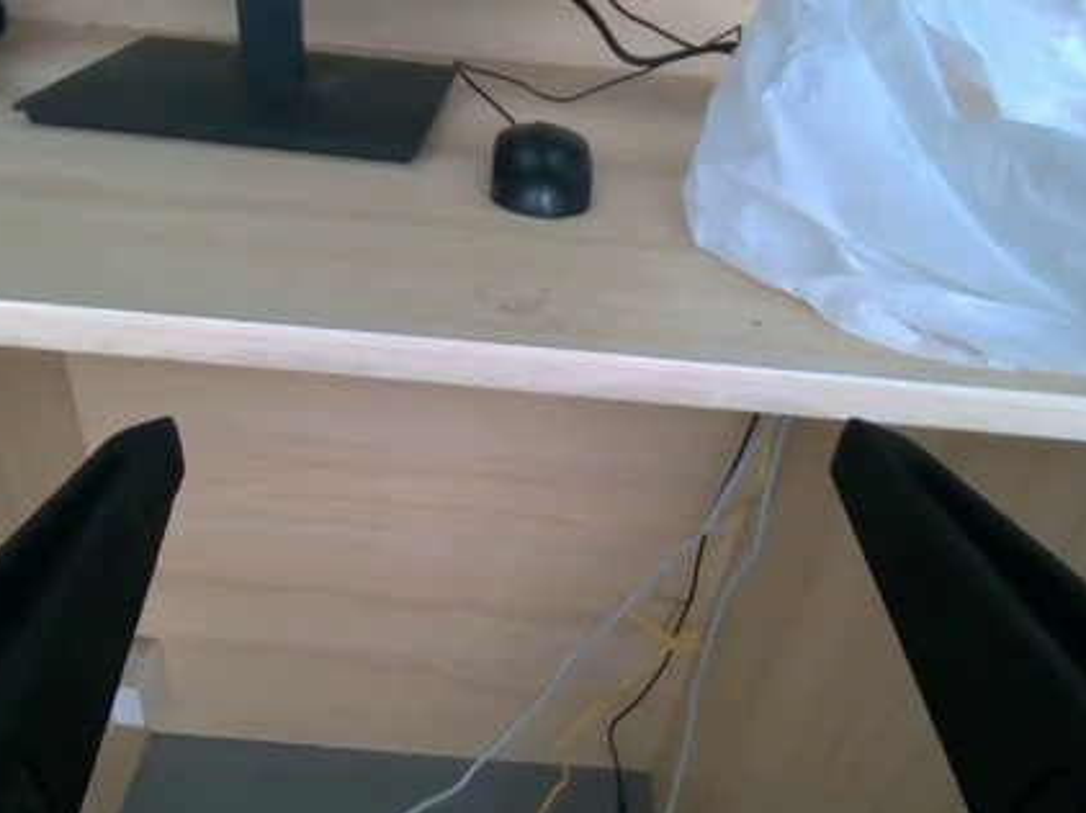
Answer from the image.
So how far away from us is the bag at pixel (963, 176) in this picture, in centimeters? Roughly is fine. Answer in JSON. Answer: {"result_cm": 29}
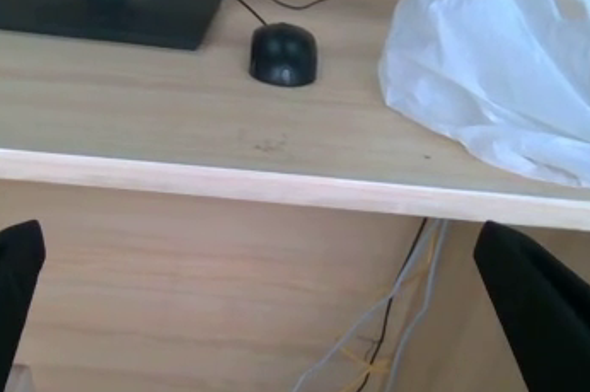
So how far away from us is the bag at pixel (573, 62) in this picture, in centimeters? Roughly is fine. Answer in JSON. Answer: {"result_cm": 28}
